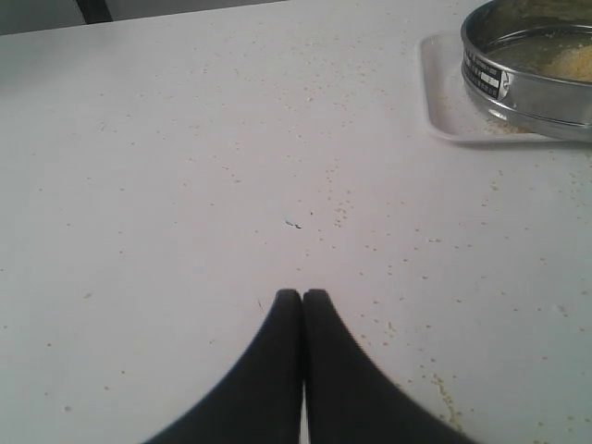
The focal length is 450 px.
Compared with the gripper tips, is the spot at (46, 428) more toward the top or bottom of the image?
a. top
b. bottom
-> b.
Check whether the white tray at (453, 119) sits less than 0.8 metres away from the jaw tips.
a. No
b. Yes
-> b.
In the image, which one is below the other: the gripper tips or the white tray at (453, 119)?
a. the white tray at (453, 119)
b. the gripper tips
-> b.
